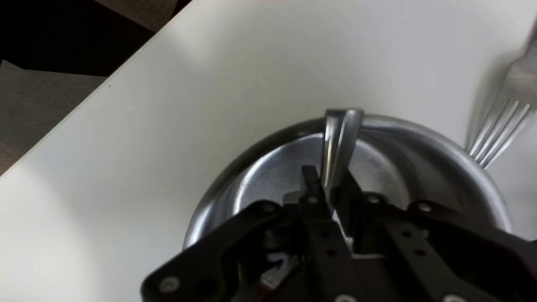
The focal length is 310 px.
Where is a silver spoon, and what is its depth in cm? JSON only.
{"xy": [341, 134], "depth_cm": 14.1}
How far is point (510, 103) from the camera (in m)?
0.20
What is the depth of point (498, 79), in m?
0.20
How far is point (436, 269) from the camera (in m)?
0.08
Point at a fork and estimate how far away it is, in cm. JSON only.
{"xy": [515, 88], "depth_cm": 19.7}
